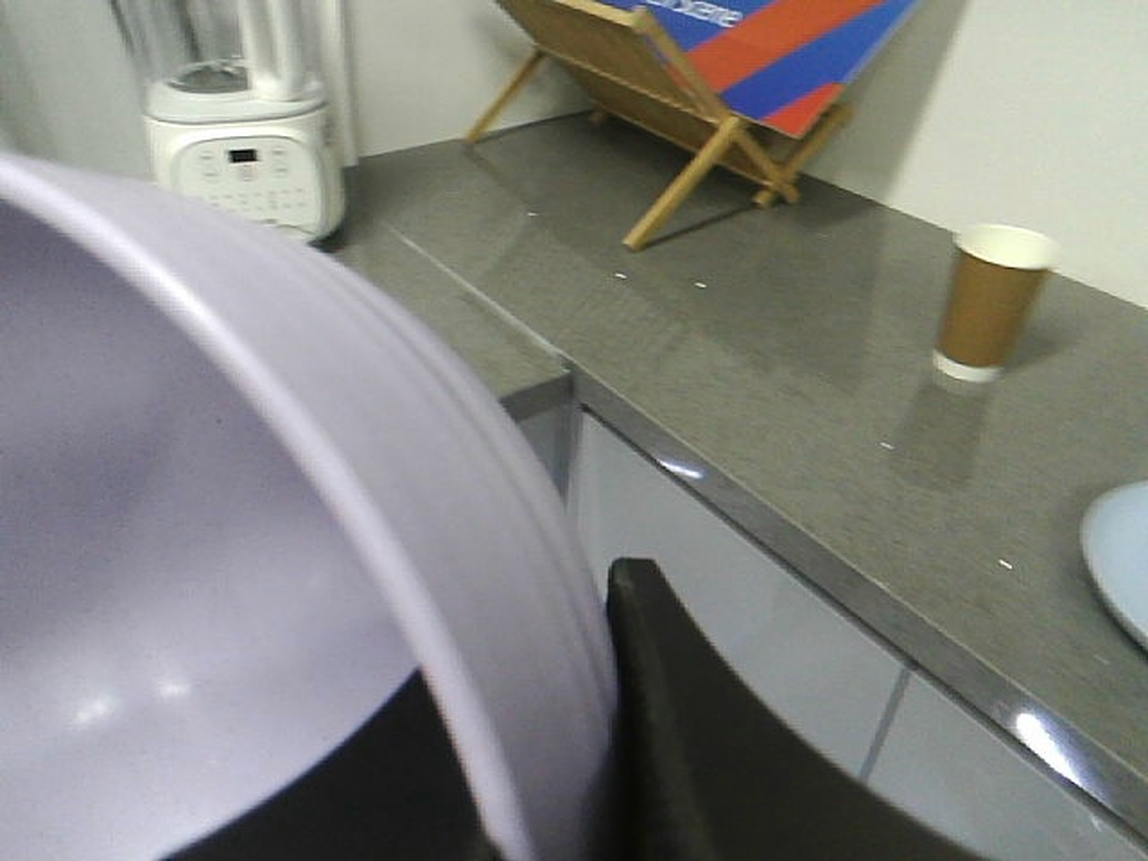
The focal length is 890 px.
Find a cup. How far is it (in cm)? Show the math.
Pixel: (992, 298)
Edge pixels: (978, 384), (1008, 227)
Size in the image = √((1008 - 978)² + (384 - 227)²) = 160 px
True size ≈ 14.9 cm
Depth = focal length · true size / size in the image = 890 · 14.9 / 160 = 82.9 cm
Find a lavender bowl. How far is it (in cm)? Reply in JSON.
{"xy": [234, 539], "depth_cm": 16.1}
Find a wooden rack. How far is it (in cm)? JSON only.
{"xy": [673, 108], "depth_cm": 113.5}
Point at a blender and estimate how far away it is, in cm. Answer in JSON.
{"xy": [237, 112], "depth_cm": 94.9}
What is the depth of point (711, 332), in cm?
92.3
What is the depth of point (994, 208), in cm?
110.5
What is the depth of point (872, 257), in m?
1.087
